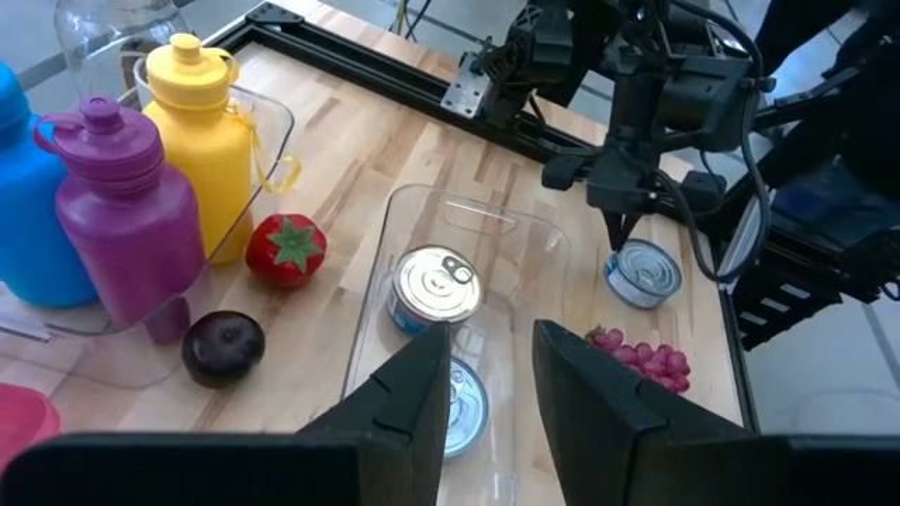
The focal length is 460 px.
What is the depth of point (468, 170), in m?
0.606
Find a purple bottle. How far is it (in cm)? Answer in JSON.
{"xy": [127, 201], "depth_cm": 26.0}
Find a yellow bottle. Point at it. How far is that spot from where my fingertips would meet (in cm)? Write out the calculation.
Where the fingertips would meet: pixel (495, 337), depth ~ 11.0 cm
Yellow bottle: pixel (207, 134), depth ~ 31.6 cm
Ahead = object depth - fingertip depth = 31.6 - 11.0 = 20.6 cm
Right of the fingertips ~ -18.2 cm
Down from the fingertips ~ -10.5 cm
Distance = sqrt(ahead**2 + right**2 + down**2) = sqrt(20.6**2 + (-18.2)**2 + (-10.5)**2) = 29.4 cm
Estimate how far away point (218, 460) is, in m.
0.035
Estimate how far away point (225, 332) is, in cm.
32.9
